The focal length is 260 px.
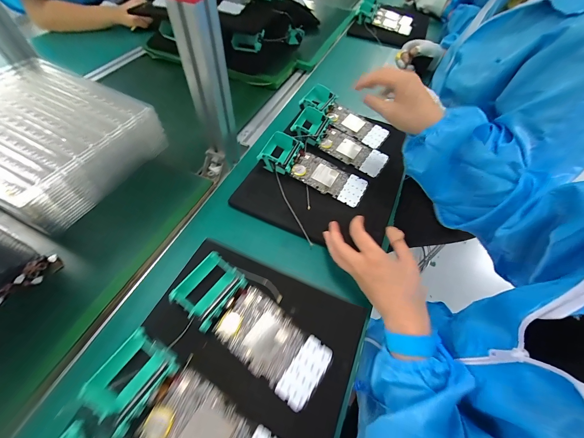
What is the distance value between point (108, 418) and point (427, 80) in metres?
0.973

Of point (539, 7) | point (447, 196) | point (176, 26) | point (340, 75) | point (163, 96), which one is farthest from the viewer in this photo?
point (340, 75)

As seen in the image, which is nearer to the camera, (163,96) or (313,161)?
(313,161)

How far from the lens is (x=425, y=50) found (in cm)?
66.9

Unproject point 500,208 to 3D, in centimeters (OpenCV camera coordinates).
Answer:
(27.8, -1.4, 34.5)

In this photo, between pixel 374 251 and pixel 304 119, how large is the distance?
0.345 metres

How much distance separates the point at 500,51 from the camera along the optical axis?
0.507m

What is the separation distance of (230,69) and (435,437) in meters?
0.746

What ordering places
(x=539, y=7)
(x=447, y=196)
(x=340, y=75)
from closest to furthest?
(x=447, y=196) → (x=539, y=7) → (x=340, y=75)

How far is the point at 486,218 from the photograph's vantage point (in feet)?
1.191

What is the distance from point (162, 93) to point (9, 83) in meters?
0.401

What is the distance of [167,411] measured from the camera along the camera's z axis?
254mm

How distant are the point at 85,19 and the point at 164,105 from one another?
1.078ft

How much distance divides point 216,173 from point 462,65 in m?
0.565

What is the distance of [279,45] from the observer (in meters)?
0.661

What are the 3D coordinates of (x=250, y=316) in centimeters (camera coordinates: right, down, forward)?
(-5.0, 11.8, 31.3)

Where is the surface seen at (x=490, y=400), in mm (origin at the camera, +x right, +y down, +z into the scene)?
(178, 163, 233)

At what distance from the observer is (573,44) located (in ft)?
1.350

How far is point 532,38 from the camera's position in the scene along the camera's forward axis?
454 millimetres

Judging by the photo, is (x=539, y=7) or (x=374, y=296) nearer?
(x=374, y=296)

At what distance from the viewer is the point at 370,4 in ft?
2.831

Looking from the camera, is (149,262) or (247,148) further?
(247,148)

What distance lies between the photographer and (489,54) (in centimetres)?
52.0
